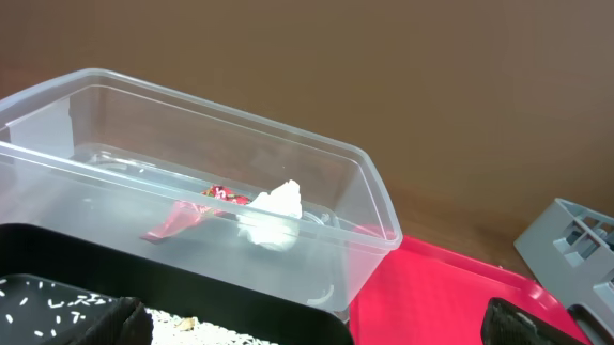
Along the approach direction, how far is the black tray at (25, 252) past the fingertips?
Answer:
about 132 millimetres
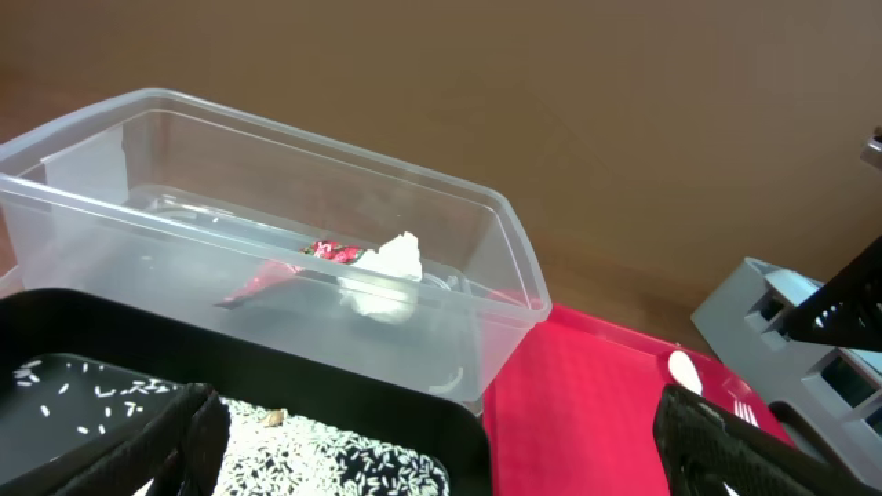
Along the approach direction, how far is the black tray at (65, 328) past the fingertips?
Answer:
about 132 millimetres
